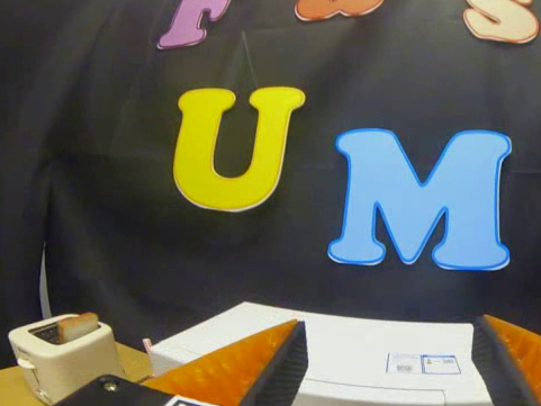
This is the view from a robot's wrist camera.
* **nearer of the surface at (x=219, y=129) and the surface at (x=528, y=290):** The surface at (x=528, y=290).
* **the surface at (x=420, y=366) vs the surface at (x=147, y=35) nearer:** The surface at (x=420, y=366).
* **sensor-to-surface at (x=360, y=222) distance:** 64.7 cm.
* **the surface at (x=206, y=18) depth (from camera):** 85.5 cm.
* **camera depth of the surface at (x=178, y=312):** 77.4 cm.
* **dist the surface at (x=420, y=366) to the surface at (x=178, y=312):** 56.1 cm.
